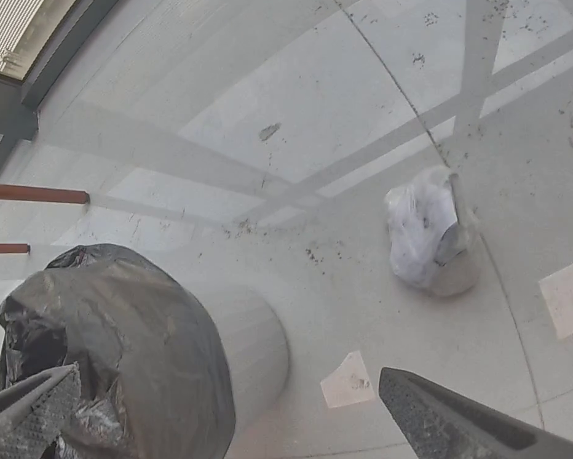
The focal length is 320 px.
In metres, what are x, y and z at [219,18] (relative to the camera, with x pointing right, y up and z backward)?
(-0.098, 0.341, -0.444)

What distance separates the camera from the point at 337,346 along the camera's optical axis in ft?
1.141

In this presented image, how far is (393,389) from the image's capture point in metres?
0.092

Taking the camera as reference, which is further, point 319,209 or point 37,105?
point 37,105

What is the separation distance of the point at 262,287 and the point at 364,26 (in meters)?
0.346

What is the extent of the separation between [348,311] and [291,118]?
0.782ft

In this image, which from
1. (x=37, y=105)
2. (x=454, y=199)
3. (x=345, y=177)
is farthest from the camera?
(x=37, y=105)

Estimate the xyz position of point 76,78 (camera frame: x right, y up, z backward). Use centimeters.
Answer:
(-51.4, 38.2, -63.3)

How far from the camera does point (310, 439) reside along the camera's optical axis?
350mm

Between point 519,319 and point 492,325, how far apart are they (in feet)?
0.089

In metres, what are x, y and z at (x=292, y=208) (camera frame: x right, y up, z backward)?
(0.007, 0.024, -0.380)

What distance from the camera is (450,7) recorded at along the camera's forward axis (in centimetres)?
30.5

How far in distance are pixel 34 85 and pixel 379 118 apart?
89.7 centimetres

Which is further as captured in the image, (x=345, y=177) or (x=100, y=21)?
(x=100, y=21)

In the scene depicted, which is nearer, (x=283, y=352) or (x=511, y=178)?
(x=511, y=178)

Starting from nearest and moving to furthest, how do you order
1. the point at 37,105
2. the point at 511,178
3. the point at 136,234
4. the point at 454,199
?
the point at 454,199, the point at 511,178, the point at 136,234, the point at 37,105

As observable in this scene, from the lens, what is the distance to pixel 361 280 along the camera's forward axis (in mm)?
342

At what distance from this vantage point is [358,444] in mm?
327

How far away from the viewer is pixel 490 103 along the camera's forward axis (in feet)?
0.954

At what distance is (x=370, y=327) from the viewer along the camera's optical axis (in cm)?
33.4

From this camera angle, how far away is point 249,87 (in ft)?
1.356

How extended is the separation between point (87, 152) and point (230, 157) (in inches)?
15.18

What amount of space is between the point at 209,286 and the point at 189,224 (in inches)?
3.75
